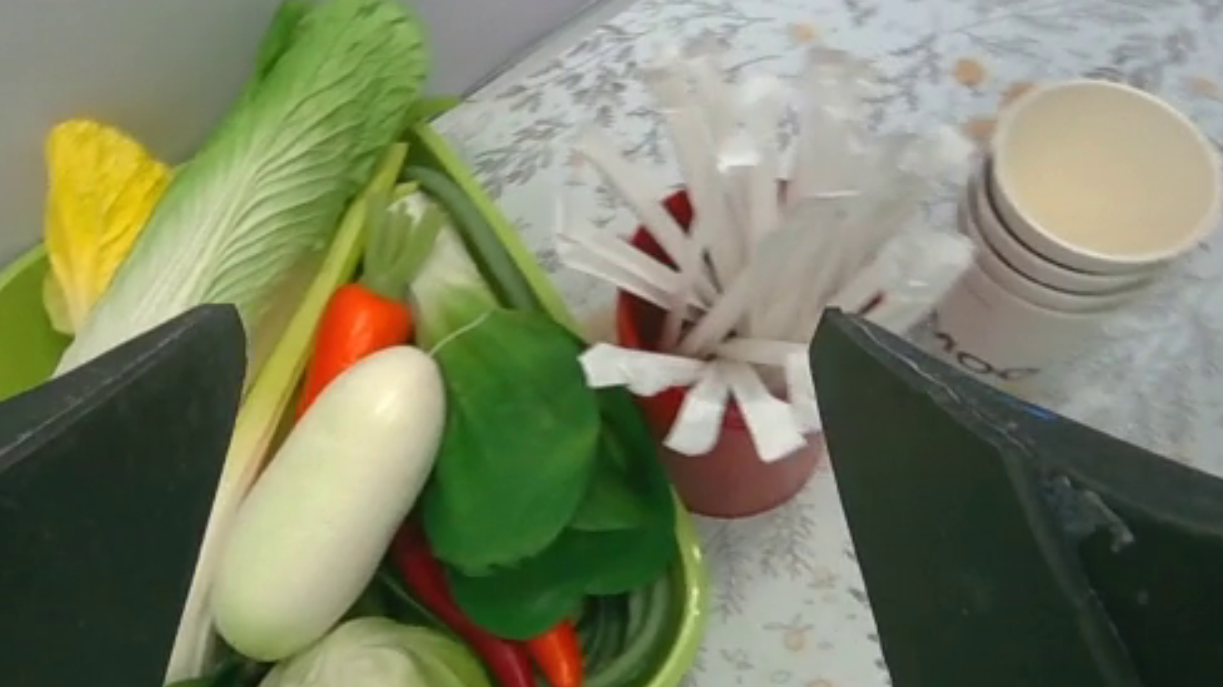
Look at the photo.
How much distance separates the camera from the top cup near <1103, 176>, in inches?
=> Seen from the camera, the top cup near <1103, 176> lies at a depth of 15.6 in.
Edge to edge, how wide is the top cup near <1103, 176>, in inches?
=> The real width of the top cup near <1103, 176> is roughly 3.5 in.
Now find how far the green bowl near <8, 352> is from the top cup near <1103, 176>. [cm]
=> The top cup near <1103, 176> and the green bowl near <8, 352> are 52.4 cm apart.
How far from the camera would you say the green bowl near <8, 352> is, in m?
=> Looking through the camera, the green bowl near <8, 352> is about 0.506 m away.
